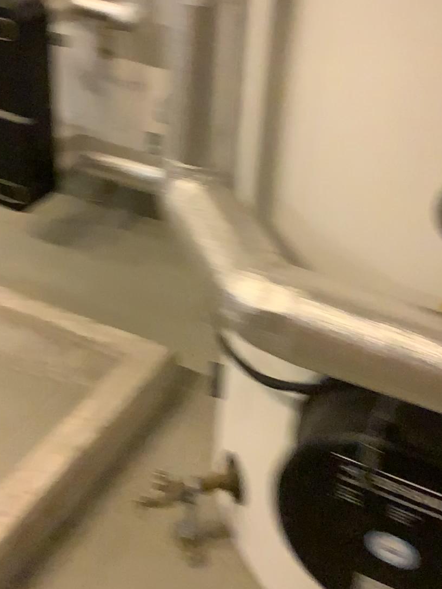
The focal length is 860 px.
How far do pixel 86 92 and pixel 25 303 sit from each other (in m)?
0.78

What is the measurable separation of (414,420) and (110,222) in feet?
5.97

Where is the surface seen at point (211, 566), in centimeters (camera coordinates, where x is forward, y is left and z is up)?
(172, 2, -53)

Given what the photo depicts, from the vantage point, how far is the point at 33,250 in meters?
2.63

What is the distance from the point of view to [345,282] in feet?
3.62

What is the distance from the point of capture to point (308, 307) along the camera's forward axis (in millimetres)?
1037

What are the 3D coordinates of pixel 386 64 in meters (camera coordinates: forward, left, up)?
(1.07, -0.21, 0.29)

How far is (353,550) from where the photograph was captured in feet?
4.23

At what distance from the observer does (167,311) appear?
242cm

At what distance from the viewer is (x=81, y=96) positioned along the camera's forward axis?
104 inches

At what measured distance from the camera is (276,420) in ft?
5.35

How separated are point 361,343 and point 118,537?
94cm

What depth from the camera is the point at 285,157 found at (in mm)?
1186

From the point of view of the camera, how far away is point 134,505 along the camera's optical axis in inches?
72.4

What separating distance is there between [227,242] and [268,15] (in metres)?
0.30

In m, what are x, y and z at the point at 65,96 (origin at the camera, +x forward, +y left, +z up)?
(2.66, 0.48, 0.62)
